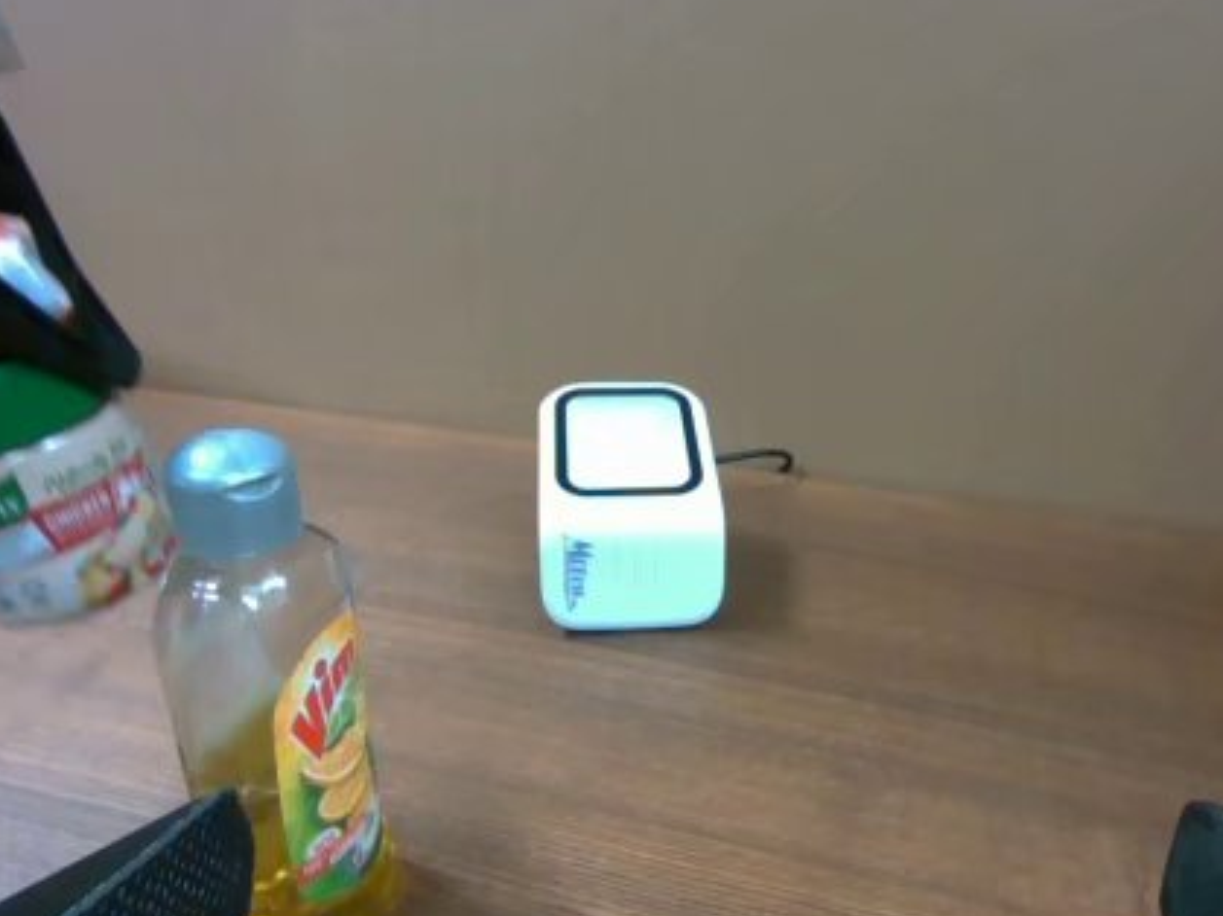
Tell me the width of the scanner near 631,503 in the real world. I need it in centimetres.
I'd put it at 8.9 cm.

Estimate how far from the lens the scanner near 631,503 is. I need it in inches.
Roughly 17.8 in from the viewpoint.

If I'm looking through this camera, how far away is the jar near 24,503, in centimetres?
It's 26.5 cm away.

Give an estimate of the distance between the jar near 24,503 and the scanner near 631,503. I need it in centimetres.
It comes to 24.5 cm.

